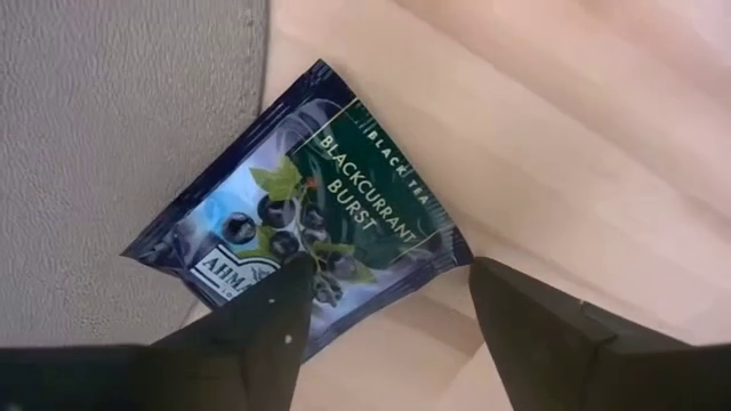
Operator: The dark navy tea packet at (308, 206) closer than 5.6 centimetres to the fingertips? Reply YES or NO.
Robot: YES.
